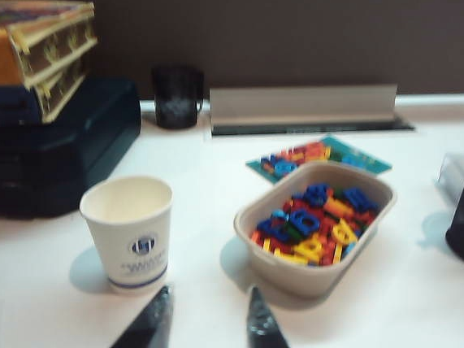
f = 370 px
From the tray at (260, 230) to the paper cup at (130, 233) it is 13 cm.
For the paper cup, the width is 6 cm.
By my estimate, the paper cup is 29 cm from the camera.
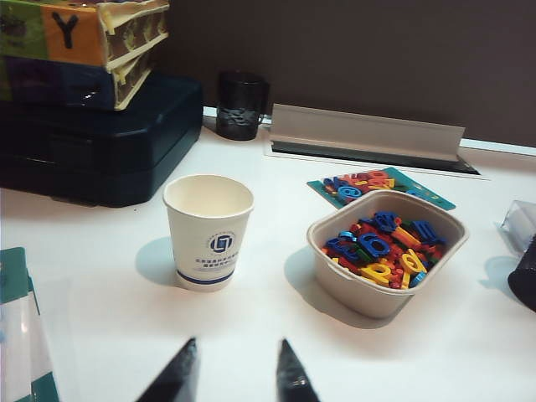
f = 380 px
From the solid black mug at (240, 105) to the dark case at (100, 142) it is 29 cm.
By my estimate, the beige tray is 33 cm from the camera.
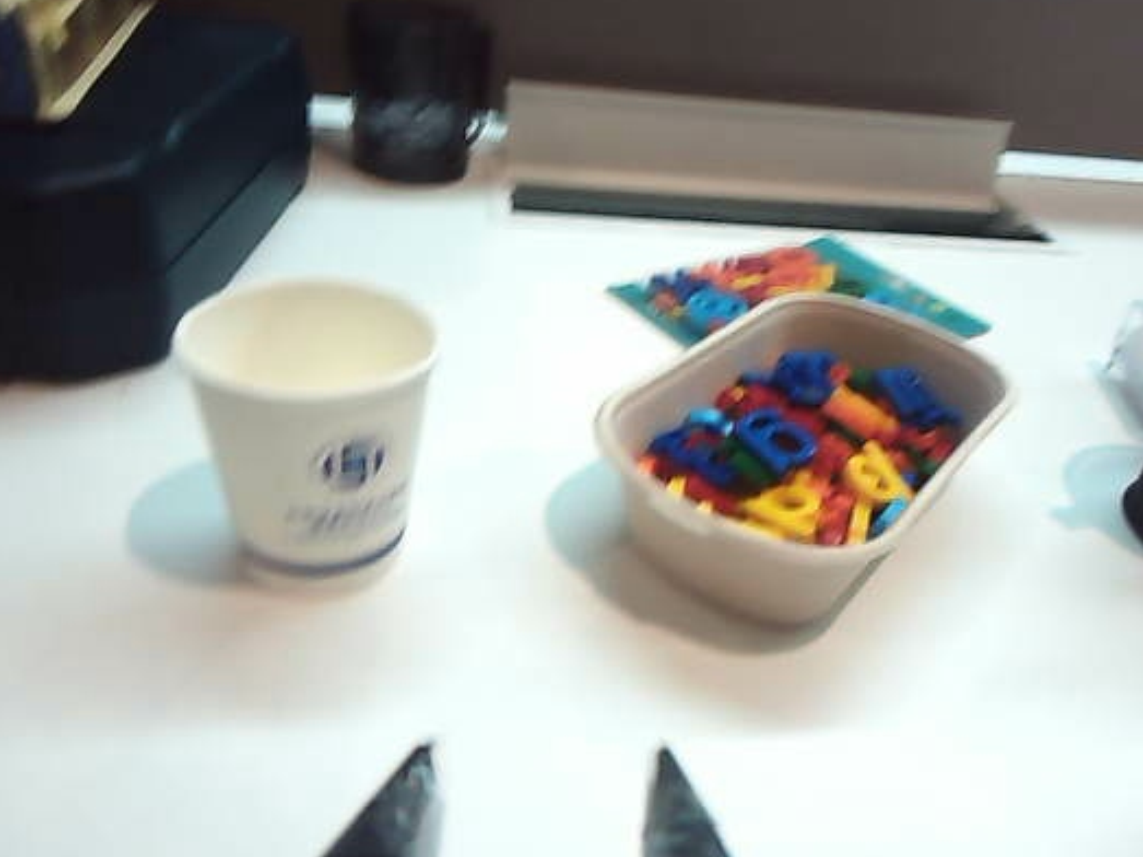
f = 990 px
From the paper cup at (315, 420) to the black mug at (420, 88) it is 38 cm.
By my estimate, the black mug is 60 cm from the camera.
